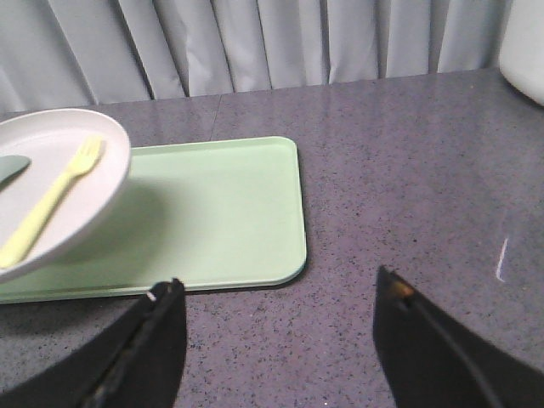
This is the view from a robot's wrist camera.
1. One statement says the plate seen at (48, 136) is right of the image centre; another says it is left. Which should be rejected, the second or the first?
the first
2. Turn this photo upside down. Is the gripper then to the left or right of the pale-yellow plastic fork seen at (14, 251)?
left
